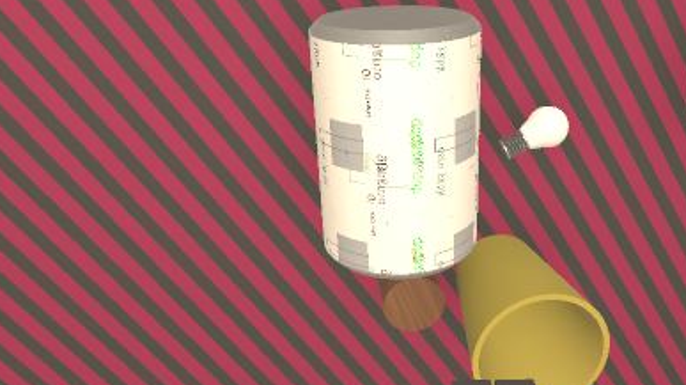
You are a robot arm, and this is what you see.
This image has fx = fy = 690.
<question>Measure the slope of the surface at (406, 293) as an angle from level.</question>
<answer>0°</answer>
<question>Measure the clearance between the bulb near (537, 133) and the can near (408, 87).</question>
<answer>0.024 m</answer>
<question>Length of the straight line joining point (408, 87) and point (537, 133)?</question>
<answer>0.102 m</answer>
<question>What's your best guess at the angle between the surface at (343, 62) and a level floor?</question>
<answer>43°</answer>
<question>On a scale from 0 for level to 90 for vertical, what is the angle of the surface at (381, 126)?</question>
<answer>17°</answer>
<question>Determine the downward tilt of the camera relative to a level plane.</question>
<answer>67°</answer>
